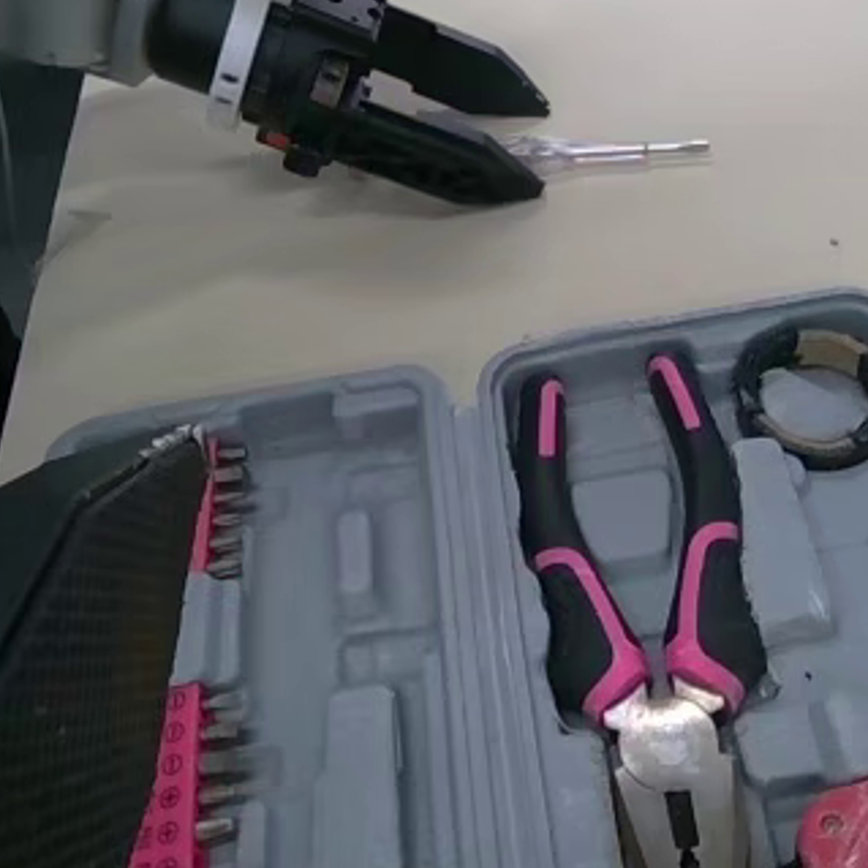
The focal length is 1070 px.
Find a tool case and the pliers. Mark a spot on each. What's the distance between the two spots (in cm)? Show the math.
Tool case: pixel (425, 853), depth ≈ 22.8 cm
Pliers: pixel (673, 779), depth ≈ 22.6 cm
Offset in the image plane ≈ 5.5 cm
Depth offset = 22.8 − 22.6 = 0.2 cm
Distance = √(offset in the image plane² + depth offset²) = √(5.5² + 0.2²) = 5.5 cm
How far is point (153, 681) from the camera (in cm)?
8.7
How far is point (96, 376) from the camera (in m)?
0.355
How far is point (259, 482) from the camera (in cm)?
30.6
